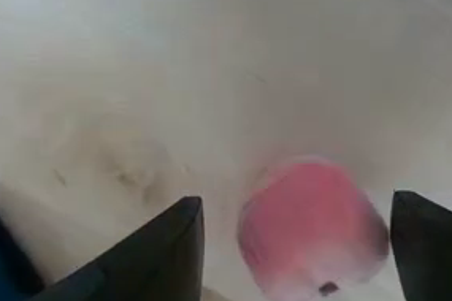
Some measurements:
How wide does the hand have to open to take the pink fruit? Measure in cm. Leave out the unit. 3.0
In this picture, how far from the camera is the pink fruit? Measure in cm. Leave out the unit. 10.8
